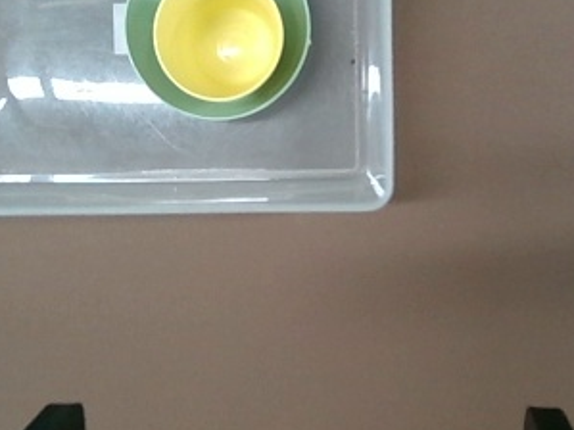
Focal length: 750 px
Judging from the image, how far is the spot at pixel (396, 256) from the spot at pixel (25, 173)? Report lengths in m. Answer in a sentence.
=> The vector from the spot at pixel (396, 256) to the spot at pixel (25, 173) has a length of 0.270 meters.
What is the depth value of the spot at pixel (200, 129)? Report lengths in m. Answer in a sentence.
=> The camera sees the spot at pixel (200, 129) at a depth of 0.533 meters.
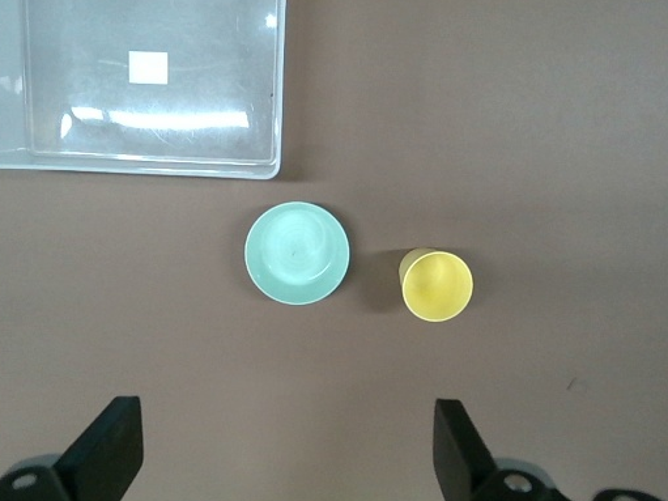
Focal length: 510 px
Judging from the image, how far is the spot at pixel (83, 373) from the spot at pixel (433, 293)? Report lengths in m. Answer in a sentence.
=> The vector from the spot at pixel (83, 373) to the spot at pixel (433, 293) has a length of 0.455 meters.
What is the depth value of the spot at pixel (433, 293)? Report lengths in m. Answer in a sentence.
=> The camera sees the spot at pixel (433, 293) at a depth of 0.604 meters.
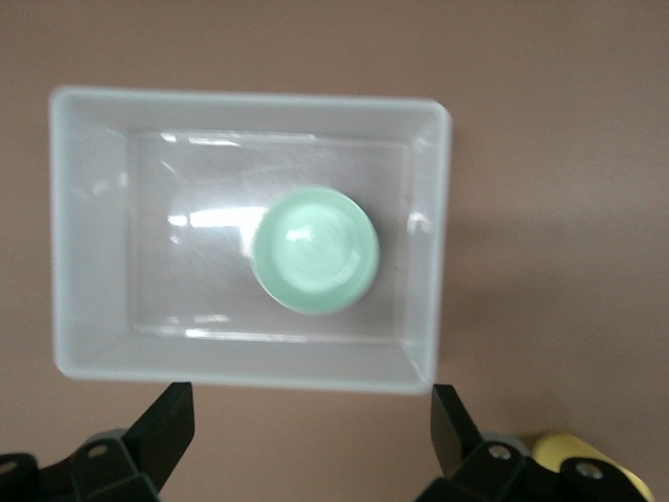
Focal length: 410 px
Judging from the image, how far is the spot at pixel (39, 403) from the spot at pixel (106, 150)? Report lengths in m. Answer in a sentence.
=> The vector from the spot at pixel (39, 403) to the spot at pixel (106, 150) has a length of 0.293 meters.
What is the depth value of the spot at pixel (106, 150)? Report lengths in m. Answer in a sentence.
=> The camera sees the spot at pixel (106, 150) at a depth of 0.385 meters.
